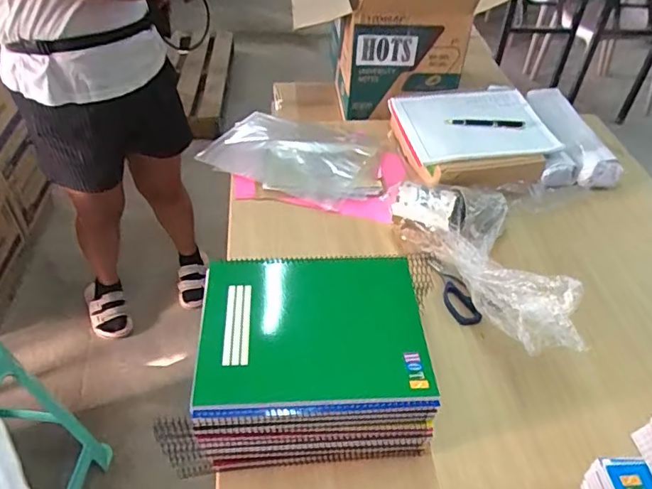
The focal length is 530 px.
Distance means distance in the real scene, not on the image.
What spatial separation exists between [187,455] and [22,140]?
190.7 cm

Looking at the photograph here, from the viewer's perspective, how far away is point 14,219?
2.163 metres

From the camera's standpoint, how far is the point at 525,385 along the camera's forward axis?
0.725 m

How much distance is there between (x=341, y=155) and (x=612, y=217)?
545 millimetres

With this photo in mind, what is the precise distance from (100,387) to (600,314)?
1684 mm

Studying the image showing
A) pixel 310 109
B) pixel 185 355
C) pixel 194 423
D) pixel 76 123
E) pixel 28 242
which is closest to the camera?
pixel 194 423

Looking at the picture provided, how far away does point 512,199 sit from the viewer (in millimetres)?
1006

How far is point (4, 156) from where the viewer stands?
2042 mm

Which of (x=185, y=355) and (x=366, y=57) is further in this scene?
(x=185, y=355)

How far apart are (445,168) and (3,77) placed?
981 millimetres

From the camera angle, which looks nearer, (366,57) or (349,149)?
(349,149)

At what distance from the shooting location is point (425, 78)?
135.7cm

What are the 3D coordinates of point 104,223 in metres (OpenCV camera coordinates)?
(-0.757, -0.071, 1.798)

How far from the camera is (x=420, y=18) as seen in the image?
126.8cm

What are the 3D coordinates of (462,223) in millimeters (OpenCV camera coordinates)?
(226, -35, 876)

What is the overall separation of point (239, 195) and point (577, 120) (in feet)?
2.537

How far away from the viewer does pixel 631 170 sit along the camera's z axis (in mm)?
1154

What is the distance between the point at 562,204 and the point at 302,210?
499mm

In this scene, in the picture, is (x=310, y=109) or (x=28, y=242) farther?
(x=28, y=242)

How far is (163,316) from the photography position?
6.624ft

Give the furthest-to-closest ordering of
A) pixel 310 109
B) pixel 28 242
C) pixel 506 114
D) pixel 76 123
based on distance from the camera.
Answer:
pixel 28 242 > pixel 310 109 > pixel 76 123 > pixel 506 114

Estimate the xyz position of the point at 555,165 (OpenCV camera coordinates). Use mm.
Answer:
(458, -158, 1050)

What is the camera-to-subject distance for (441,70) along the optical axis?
1341mm
